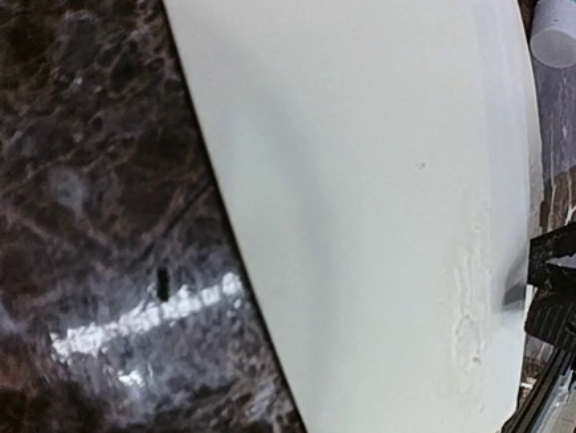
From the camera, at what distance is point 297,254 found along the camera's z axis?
0.077 m

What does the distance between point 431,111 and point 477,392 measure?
0.389 ft

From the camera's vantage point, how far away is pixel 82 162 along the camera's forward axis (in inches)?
1.94

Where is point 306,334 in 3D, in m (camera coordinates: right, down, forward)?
(0.003, 0.021, 0.081)

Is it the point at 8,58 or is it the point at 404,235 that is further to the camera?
the point at 404,235

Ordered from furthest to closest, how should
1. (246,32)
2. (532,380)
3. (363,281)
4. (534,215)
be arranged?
(532,380) → (534,215) → (363,281) → (246,32)

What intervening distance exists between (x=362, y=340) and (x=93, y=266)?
6.2 cm

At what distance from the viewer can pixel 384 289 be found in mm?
100

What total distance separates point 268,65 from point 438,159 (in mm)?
61

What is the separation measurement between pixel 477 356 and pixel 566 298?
4.2 cm

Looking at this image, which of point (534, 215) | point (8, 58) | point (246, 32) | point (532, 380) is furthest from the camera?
point (532, 380)

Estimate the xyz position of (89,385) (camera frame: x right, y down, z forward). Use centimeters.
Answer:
(-2.6, 2.1, 5.2)

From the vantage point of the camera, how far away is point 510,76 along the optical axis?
14.9 cm

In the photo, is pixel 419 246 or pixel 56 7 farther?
pixel 419 246

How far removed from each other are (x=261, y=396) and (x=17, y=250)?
1.88 inches

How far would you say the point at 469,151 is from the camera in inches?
4.98

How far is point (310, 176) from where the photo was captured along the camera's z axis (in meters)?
0.078

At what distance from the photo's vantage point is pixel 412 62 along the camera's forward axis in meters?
0.099

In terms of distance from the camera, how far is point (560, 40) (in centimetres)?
15.3

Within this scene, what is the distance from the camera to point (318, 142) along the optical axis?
78mm

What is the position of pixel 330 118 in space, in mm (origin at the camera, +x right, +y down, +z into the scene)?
(7, -17, 80)

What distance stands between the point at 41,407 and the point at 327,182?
0.058 m

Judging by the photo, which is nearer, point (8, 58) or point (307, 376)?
point (8, 58)
